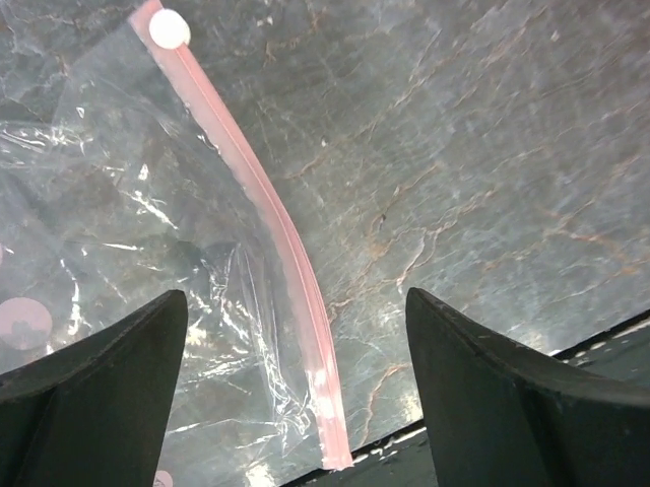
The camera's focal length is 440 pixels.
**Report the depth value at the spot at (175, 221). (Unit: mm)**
About 220 mm

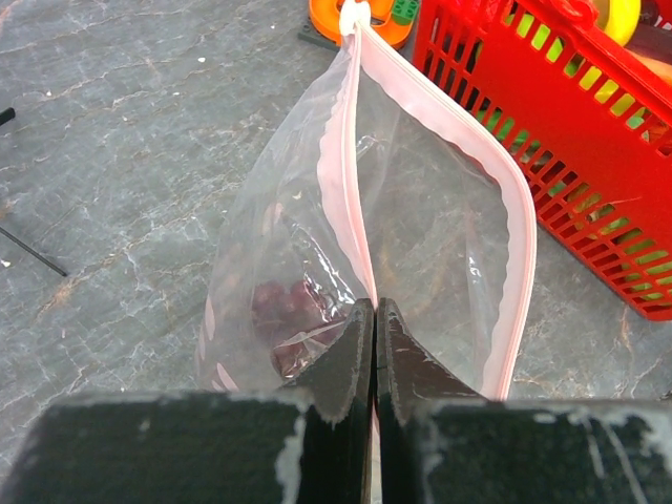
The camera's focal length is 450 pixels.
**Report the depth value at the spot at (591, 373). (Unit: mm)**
About 444 mm

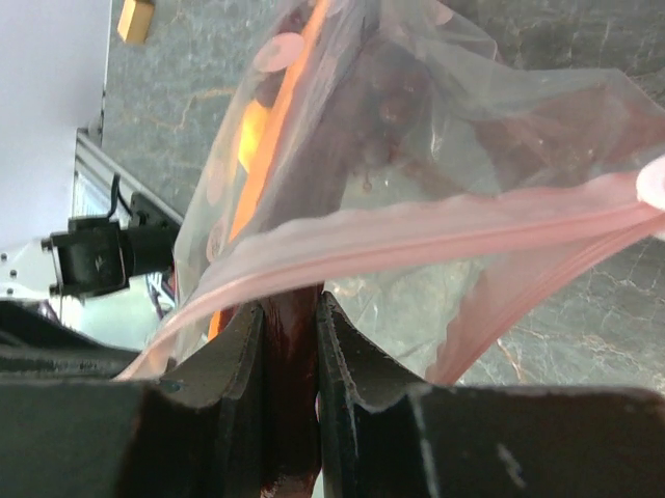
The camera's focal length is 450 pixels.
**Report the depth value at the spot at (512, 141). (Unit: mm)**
About 284 mm

